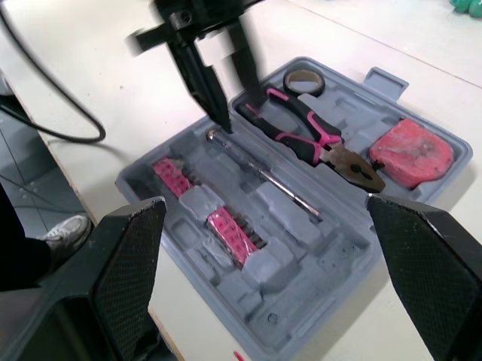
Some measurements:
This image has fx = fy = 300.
Before I do anything, I need to know how wide the tape measure is. Measure in meters. Digits only.
0.059
In terms of depth, which comes first from the camera: the tape roll or the thin screwdriver?
thin screwdriver
